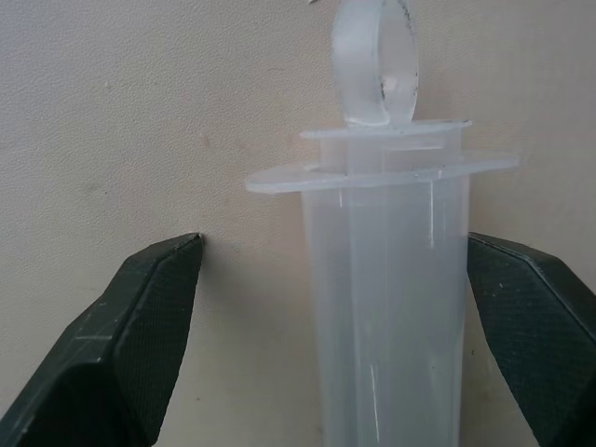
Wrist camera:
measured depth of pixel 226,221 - 99 mm
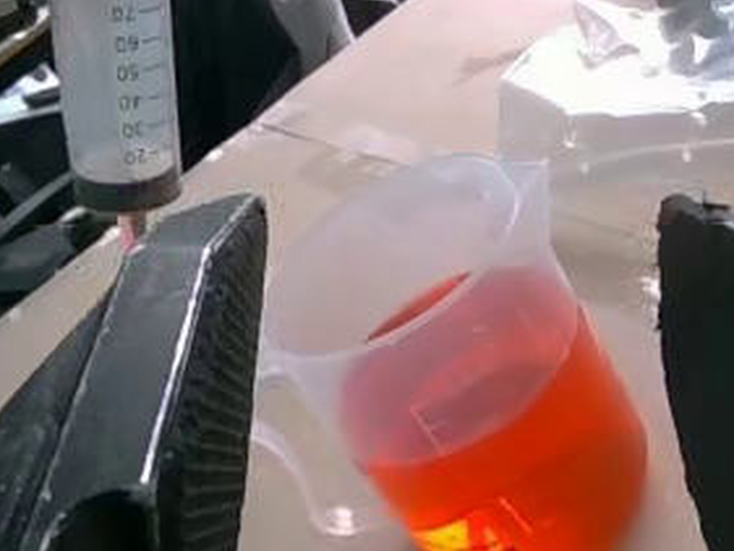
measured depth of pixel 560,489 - 299 mm
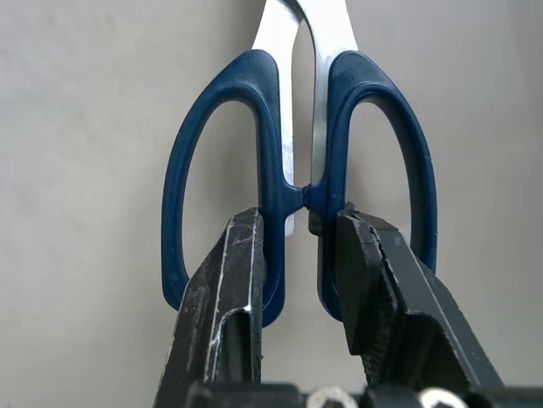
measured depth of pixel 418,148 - 98 mm
